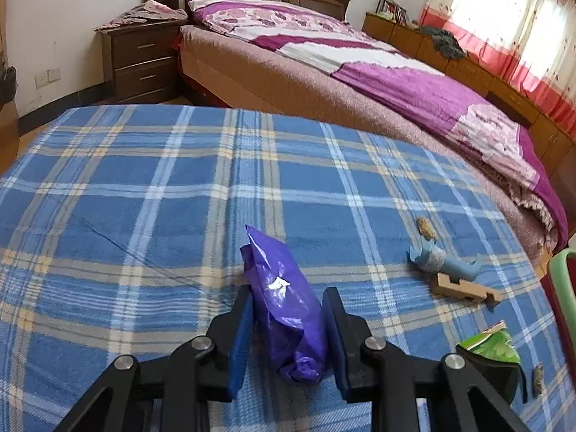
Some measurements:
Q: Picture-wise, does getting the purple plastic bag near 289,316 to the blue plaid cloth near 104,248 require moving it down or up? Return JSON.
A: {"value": "up"}
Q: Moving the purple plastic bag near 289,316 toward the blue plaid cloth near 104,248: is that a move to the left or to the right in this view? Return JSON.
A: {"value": "left"}
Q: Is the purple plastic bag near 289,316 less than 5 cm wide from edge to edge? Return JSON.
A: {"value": true}
